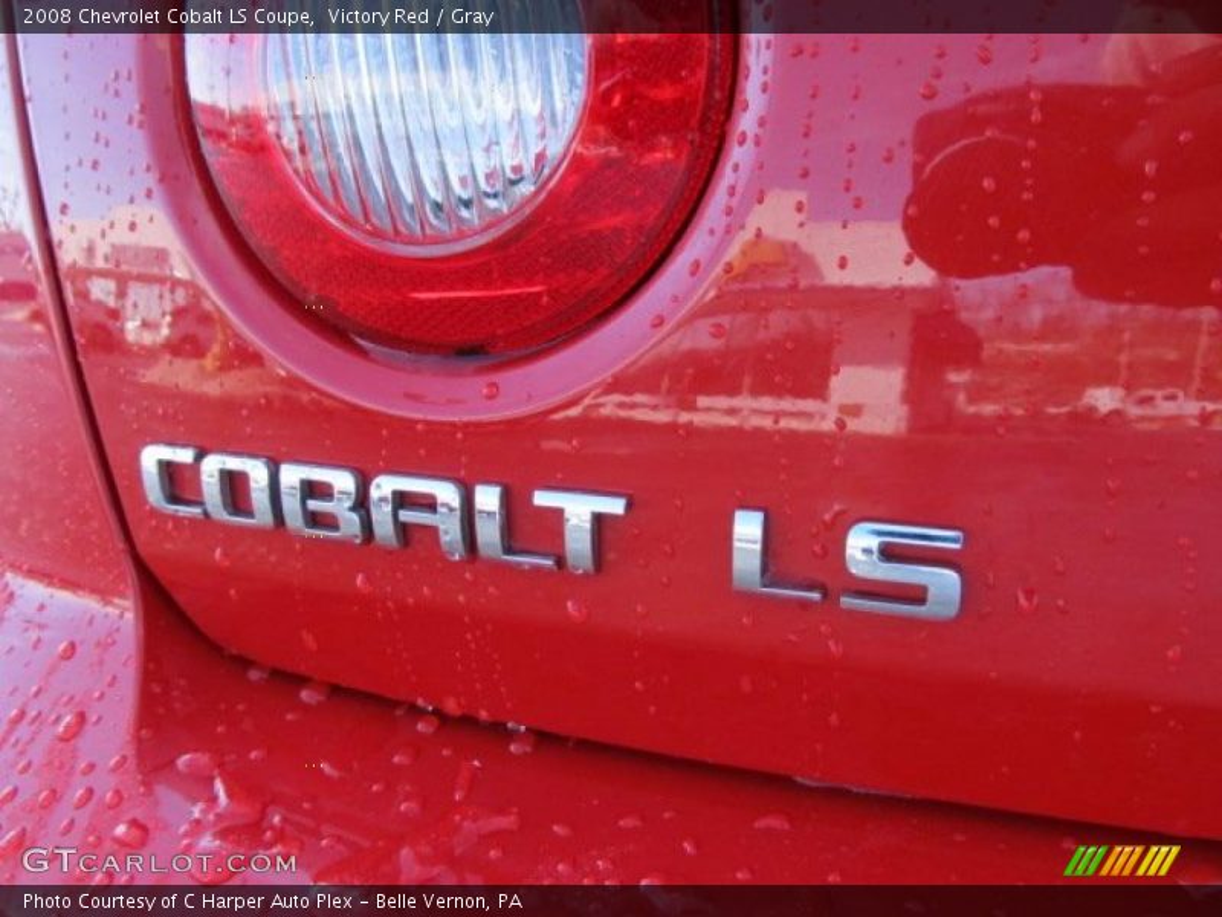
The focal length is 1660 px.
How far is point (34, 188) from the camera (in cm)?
61.1
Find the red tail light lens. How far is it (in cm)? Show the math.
Location: (462, 170)
Edge pixels: (210, 165), (704, 170)
Size in pixels = sqrt((704 - 210)^2 + (170 - 165)^2) = 494 px
Actual size: about 16.0 cm
Depth = focal length * actual size / size in pixels = 1660 * 16.0 / 494 = 53.8 cm
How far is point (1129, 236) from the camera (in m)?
0.499
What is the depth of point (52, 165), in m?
0.607
